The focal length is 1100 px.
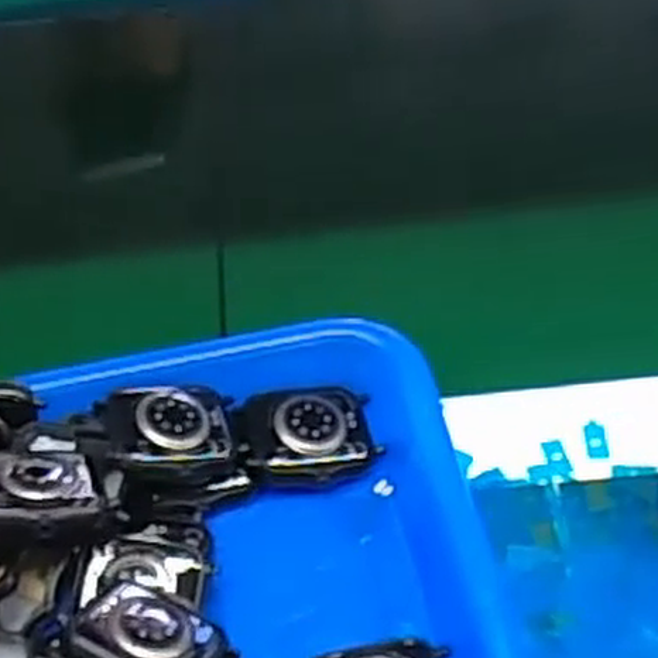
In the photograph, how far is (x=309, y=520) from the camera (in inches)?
14.61

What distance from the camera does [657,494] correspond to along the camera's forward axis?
0.378 m

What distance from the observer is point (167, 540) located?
0.350m

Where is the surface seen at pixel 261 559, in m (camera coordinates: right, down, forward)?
(-0.023, 0.078, 0.363)

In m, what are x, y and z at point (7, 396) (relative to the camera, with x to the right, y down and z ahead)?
(-0.111, 0.024, 0.375)

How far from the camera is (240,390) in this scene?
390mm

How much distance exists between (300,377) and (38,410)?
9.2 cm

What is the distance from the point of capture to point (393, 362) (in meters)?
0.383

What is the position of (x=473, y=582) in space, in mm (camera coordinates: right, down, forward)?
(44, 78, 335)

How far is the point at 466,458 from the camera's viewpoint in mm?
391

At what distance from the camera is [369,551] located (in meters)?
0.363

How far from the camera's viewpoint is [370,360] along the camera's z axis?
1.281ft

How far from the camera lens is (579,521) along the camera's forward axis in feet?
1.225

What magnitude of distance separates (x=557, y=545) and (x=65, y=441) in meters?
0.171
